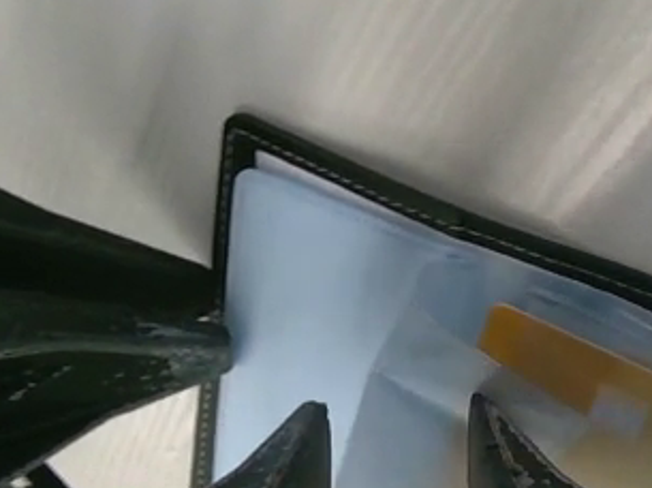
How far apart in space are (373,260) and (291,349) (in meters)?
0.031

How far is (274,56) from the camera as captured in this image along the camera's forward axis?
16.6 centimetres

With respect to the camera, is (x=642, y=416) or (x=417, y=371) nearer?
(x=642, y=416)

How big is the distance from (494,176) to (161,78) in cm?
8.0

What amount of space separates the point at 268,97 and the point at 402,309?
0.050 m

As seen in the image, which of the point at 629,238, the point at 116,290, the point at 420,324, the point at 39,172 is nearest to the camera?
the point at 629,238

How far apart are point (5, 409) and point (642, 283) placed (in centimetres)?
11.7

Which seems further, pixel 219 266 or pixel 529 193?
pixel 219 266

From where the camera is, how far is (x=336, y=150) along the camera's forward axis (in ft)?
0.536

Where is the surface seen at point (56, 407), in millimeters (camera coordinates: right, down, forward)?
(-52, 32, 168)

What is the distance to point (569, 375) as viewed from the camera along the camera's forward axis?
140mm

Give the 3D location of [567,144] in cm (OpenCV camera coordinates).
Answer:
(4.0, -1.6, 13.5)

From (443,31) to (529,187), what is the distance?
30 mm

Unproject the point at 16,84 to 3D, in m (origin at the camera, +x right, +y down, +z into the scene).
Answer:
(-0.075, -0.039, 0.217)

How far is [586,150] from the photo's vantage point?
0.133 m

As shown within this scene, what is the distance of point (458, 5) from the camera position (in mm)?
140

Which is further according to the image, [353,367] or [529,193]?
[353,367]

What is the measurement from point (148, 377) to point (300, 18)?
76 millimetres

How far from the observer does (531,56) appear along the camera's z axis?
13.5 cm

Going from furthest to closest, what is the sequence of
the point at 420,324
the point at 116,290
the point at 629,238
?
the point at 116,290 > the point at 420,324 > the point at 629,238

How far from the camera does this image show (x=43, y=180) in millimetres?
222

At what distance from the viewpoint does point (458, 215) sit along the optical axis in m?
0.149

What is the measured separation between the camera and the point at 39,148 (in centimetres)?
21.9
